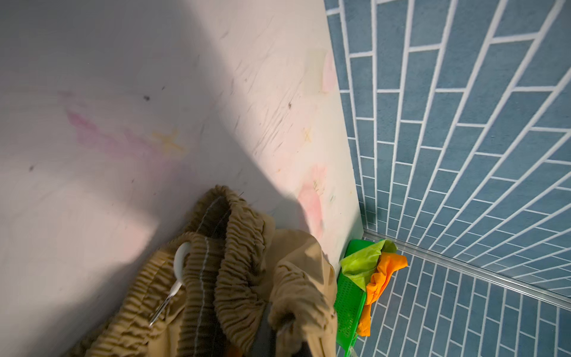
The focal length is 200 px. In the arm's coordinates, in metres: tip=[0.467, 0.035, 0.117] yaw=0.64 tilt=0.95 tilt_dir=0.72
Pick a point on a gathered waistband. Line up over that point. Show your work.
Gathered waistband: at (235, 262)
Going straight down, the gripper lands at: (162, 233)
Gap right in the picture ~ 0.017 m
Gap up in the picture ~ -0.009 m
Picture right, in the arm's axes = (cos(yaw), sin(yaw)) = (cos(0.64), sin(0.64)) = (0.802, 0.597)
Picture up, in the arm's axes = (-sin(yaw), cos(yaw)) = (-0.597, 0.802)
Move = gap right * picture right + gap up * picture up = 0.017 * (0.802, 0.597) + (-0.009) * (-0.597, 0.802) = (0.019, 0.003) m
New position = tip + move = (0.467, 0.035) + (0.019, 0.003) = (0.486, 0.038) m
Distance to move = sqrt(0.019**2 + 0.003**2) = 0.019 m
Lined up before moving (within 0.02 m)? 0.019 < 0.02, so yes
